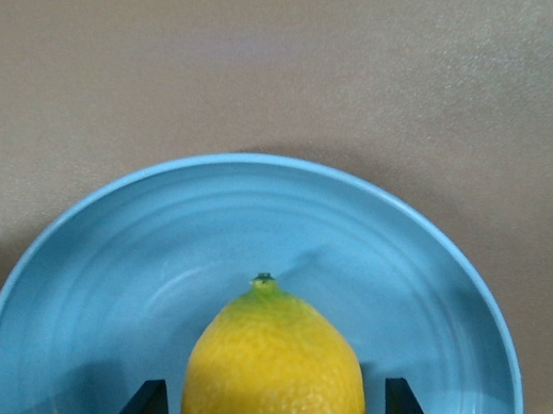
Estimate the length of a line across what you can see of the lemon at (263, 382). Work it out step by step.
True span ≈ 5.5 cm
Edges: (184, 382), (362, 382)
Span in the image = 362 - 184 = 178 px
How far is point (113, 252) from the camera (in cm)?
15.2
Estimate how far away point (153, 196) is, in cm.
14.3
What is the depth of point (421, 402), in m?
0.162
